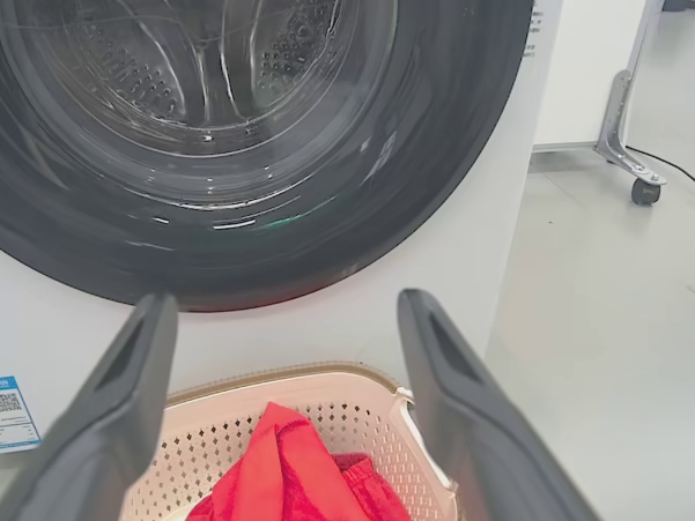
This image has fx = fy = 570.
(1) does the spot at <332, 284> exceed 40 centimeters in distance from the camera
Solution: yes
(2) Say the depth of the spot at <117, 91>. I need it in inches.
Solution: 17.3 inches
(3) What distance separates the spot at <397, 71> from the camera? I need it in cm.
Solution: 43.9 centimeters
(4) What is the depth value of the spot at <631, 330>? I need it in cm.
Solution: 85.2 centimeters
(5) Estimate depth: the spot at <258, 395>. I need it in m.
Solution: 0.535 meters
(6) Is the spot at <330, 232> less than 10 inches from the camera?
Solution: no
